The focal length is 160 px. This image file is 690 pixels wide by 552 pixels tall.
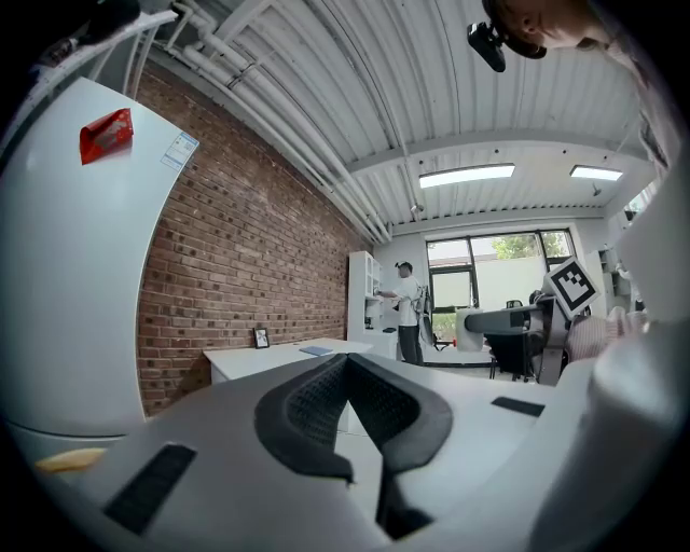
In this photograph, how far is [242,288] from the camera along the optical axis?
1.04m

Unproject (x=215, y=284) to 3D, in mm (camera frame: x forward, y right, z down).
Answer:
(877, -809, 46)

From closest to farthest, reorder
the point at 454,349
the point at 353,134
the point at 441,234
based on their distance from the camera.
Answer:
the point at 353,134 → the point at 454,349 → the point at 441,234

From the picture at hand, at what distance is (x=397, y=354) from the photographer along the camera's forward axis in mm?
2382

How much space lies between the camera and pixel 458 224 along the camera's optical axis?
2.65 metres

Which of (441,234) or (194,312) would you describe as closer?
(194,312)

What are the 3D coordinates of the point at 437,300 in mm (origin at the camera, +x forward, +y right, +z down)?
(2965, 1857, 465)

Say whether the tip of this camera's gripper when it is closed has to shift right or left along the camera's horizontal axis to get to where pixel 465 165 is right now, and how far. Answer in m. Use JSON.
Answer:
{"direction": "right", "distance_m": 1.589}

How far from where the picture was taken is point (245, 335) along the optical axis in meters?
1.02

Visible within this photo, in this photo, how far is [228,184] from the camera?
93.2 centimetres

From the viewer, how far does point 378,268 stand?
2702mm

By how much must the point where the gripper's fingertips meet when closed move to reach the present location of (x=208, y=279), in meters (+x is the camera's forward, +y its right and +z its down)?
(0.732, -0.839, -0.035)

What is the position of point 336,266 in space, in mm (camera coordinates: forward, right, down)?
(2133, -86, -131)

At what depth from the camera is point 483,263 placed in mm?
2646

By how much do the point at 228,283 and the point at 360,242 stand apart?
2.29 m

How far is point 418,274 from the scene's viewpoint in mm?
2945

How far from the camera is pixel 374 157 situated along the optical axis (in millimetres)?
1667

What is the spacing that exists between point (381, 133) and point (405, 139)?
0.962ft

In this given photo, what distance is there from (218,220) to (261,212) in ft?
1.21

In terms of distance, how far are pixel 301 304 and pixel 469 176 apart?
2.28 metres

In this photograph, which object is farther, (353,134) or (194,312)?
(353,134)

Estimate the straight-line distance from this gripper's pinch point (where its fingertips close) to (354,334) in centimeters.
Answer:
210.1

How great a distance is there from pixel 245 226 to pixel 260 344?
86.8 cm

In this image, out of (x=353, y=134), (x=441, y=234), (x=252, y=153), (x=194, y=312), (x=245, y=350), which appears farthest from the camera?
(x=441, y=234)

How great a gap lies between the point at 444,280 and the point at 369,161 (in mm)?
2584

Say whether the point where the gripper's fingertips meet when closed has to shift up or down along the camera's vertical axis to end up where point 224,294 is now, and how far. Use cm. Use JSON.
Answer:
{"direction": "down", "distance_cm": 6.5}
